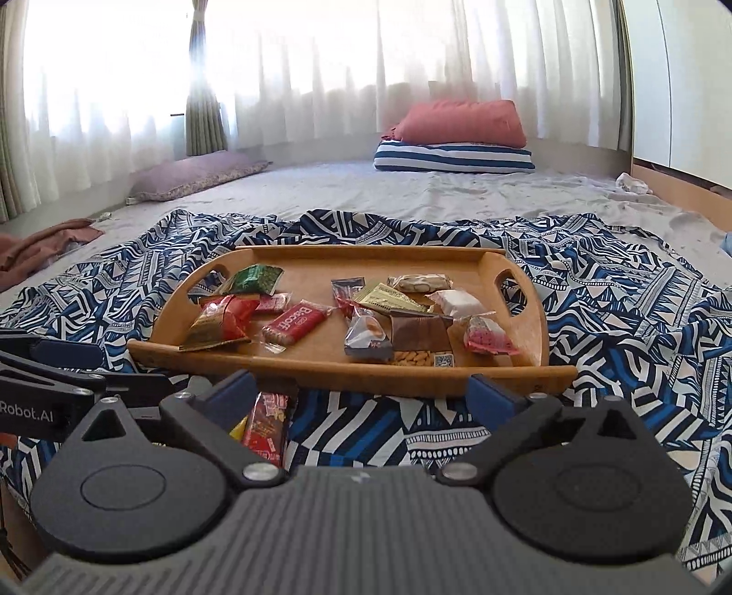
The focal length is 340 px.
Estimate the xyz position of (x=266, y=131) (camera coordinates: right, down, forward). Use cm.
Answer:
(-52.4, -88.7, 169.4)

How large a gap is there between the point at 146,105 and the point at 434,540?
6.275ft

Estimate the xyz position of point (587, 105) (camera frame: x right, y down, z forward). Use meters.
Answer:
(1.124, -0.930, 1.238)

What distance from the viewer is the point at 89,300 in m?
0.388

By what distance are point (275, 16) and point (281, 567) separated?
209.1 centimetres

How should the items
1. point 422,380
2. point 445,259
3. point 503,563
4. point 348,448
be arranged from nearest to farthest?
point 503,563 → point 348,448 → point 422,380 → point 445,259

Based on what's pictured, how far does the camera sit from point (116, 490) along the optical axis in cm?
4.1

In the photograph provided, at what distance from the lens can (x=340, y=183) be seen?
108.4cm

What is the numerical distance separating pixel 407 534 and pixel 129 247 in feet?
2.264

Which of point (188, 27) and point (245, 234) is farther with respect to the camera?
point (188, 27)

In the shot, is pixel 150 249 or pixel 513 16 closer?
pixel 150 249

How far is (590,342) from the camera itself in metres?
0.253

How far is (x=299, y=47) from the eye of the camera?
56.78 inches

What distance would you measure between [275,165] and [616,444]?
1934mm

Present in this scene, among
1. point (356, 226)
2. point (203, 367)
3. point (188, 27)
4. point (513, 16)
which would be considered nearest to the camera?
point (203, 367)

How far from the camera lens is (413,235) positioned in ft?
1.707

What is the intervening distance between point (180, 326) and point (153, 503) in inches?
11.85

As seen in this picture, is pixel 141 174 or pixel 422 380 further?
pixel 141 174

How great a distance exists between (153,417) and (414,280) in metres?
0.309

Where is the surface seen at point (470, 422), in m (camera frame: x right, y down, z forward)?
(0.074, 0.089, 0.212)

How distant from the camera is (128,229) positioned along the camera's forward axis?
82.7 centimetres

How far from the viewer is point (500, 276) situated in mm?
363

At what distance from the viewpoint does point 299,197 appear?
0.905 metres
